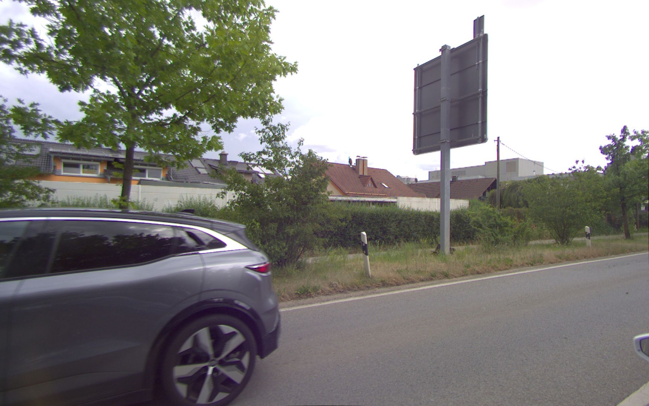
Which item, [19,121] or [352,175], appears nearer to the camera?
[19,121]

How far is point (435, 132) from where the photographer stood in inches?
518

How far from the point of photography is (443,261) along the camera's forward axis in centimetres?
926

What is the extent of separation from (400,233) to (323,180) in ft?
33.1

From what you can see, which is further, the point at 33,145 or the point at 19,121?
the point at 33,145

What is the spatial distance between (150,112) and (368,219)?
11.0 meters

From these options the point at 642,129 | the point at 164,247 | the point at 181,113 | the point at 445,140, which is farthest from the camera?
the point at 642,129

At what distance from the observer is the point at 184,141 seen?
5.89m

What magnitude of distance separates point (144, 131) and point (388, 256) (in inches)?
313

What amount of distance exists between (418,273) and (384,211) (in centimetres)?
861

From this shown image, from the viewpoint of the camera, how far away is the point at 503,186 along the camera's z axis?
31.6 metres

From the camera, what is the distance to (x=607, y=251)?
12614 millimetres

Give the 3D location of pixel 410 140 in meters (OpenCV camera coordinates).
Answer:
(3.51, -2.64, 14.03)

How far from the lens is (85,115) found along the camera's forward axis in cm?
550

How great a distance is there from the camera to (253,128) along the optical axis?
7.31m

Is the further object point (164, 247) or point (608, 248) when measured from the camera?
point (608, 248)

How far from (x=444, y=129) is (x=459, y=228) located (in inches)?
349

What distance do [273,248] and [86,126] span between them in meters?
4.42

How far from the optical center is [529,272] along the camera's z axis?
27.7ft

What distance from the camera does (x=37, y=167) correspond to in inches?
225

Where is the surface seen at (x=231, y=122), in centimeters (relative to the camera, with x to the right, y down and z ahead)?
(-188, -156, 653)

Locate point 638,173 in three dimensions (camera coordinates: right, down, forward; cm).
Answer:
(1773, -173, 1895)

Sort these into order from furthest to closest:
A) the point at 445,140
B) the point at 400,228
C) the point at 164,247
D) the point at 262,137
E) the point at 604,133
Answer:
1. the point at 604,133
2. the point at 400,228
3. the point at 445,140
4. the point at 262,137
5. the point at 164,247
